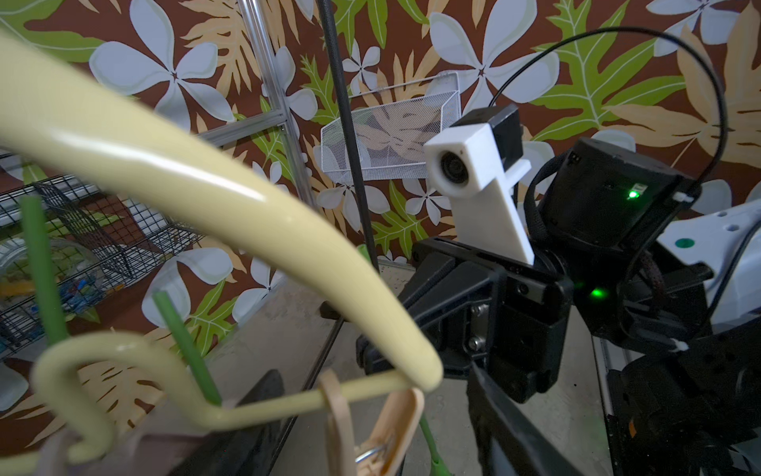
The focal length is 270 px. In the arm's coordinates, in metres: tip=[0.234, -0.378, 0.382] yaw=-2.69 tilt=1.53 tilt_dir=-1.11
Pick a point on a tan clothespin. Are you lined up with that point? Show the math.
Tan clothespin: at (376, 458)
Where the gripper would land if lowered vertically: (381, 401)
Offset right in the picture ≈ -0.005 m
Offset up in the picture ≈ -0.010 m
Picture right, in the arm's axes = (cos(yaw), sin(yaw)) = (cos(-2.69), sin(-2.69)) = (-0.900, -0.436)
Picture up, in the arm's axes = (-sin(yaw), cos(yaw)) = (0.436, -0.900)
Move = offset right · picture right + offset up · picture up = -0.005 · (-0.900, -0.436) + (-0.010) · (0.436, -0.900) = (0.000, 0.011) m
Target = tip + move = (0.234, -0.378) + (0.000, 0.011) = (0.234, -0.367) m
Distance to move = √(0.000² + 0.011²) = 0.011 m
Lined up (within 0.02 m)? 0.011 < 0.02, so yes
